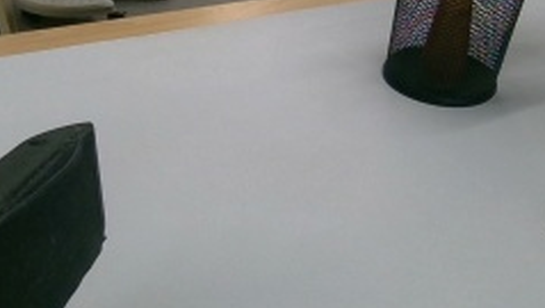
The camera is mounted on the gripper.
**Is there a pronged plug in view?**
nope

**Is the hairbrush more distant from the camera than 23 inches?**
not in view

**Find the cup and give the pixel.**
(457, 19)

